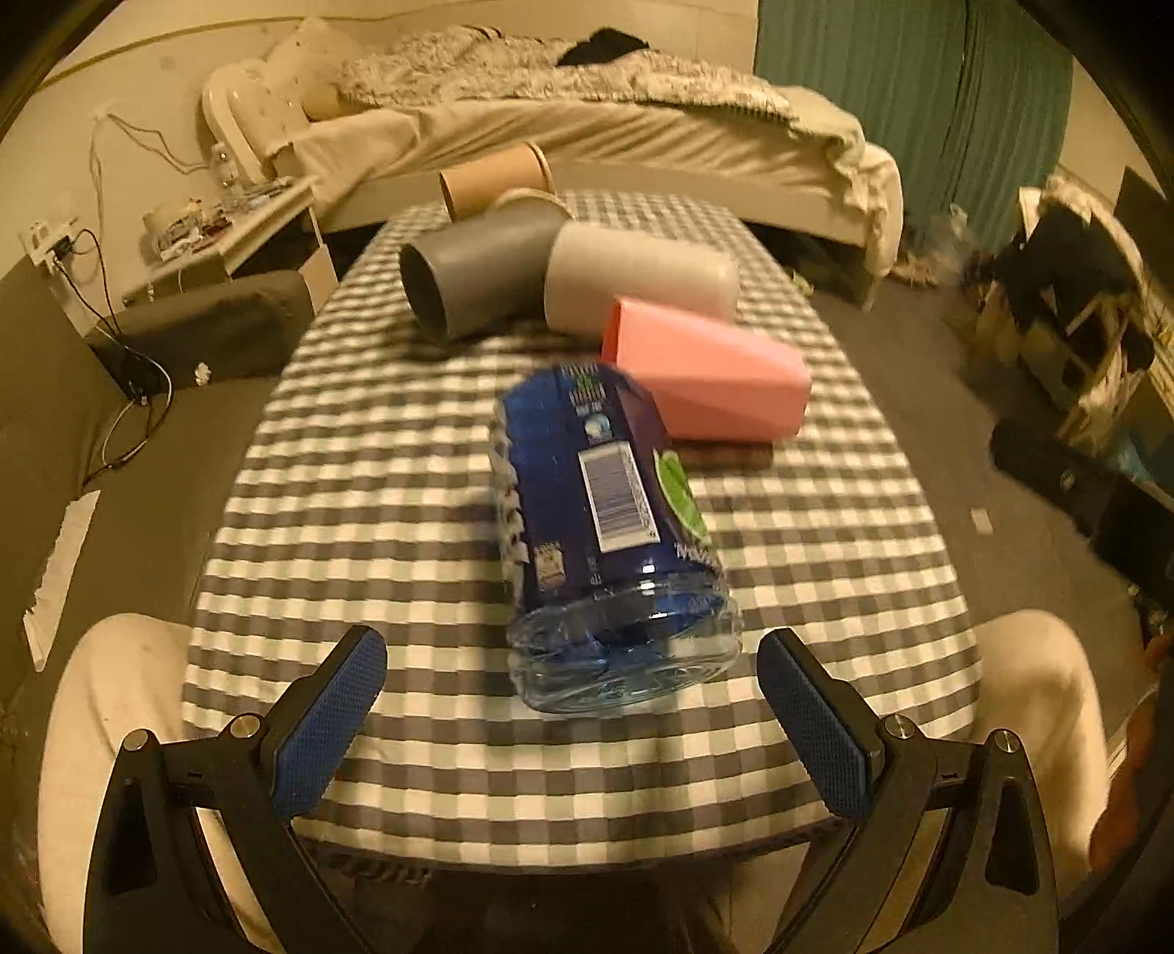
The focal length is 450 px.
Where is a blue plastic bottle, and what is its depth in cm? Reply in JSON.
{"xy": [602, 529], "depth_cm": 11.9}
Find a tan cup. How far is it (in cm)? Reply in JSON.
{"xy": [495, 180], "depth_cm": 31.2}
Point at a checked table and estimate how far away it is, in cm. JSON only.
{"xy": [382, 470], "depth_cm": 21.1}
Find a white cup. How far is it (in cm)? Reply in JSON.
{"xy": [638, 275], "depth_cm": 21.4}
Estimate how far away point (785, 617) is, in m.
0.171
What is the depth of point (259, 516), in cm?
19.4
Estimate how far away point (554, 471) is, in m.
0.134
